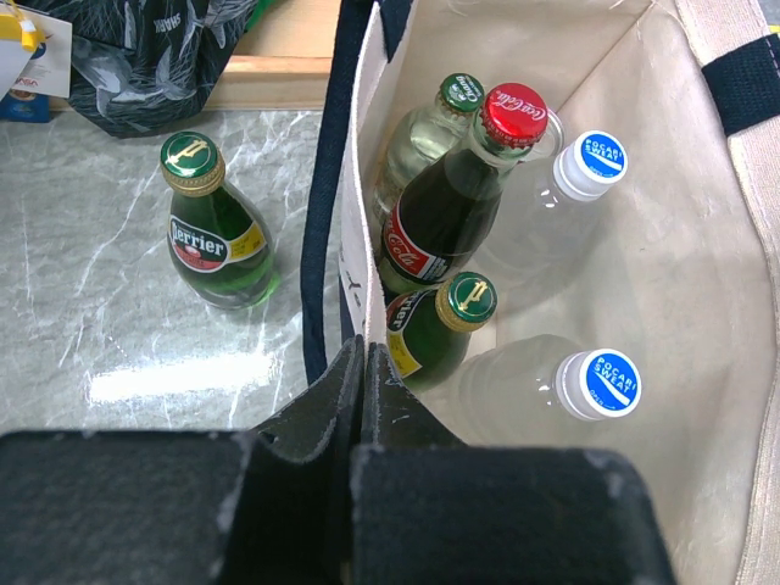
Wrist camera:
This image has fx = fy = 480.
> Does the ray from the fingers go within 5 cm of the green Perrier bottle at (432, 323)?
no
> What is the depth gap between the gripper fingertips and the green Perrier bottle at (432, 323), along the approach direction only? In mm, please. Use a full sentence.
Along the tool axis, the green Perrier bottle at (432, 323) sits beyond the tool tip by 70 mm.
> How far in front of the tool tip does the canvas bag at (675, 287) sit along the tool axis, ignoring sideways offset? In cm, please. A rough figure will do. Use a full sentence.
Projected onto the approach axis, the distance from the fingertips to the canvas bag at (675, 287) comes to 8 cm.
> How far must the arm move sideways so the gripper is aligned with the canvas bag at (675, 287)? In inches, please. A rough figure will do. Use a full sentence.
The lateral shift required before the jaws line up with the canvas bag at (675, 287) is 6 in to the right.
